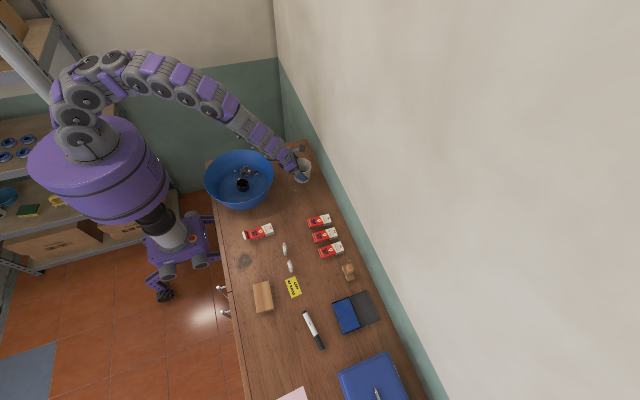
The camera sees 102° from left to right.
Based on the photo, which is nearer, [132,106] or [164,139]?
[132,106]

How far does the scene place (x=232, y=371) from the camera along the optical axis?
1.52 metres

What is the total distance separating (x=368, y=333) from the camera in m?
0.89

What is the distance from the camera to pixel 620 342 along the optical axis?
28.3 cm

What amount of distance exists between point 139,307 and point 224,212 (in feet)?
3.72

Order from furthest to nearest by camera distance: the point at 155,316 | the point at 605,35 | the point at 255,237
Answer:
the point at 155,316, the point at 255,237, the point at 605,35

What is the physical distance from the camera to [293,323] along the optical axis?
0.89 metres

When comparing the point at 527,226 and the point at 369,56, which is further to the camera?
the point at 369,56

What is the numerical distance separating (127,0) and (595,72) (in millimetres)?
1547

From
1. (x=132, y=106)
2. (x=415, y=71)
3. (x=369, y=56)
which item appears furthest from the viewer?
(x=132, y=106)

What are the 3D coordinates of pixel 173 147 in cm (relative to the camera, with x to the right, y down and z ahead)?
(-98.7, -35.4, 176.1)

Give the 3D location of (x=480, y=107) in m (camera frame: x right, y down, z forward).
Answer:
(0.225, -0.130, 0.367)

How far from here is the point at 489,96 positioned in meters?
0.35

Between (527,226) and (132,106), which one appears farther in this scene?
(132,106)

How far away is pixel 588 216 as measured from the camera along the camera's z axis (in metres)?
0.28

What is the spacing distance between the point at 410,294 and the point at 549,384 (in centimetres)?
35.6

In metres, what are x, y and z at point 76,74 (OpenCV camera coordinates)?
(-0.688, -0.354, 0.738)

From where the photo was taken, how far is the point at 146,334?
159.8 centimetres

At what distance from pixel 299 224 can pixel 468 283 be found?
2.340 feet

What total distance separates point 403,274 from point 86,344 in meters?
1.93

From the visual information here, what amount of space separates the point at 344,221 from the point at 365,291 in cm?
29.7

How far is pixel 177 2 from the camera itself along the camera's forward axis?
1.16 meters

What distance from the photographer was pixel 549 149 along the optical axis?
0.30 m
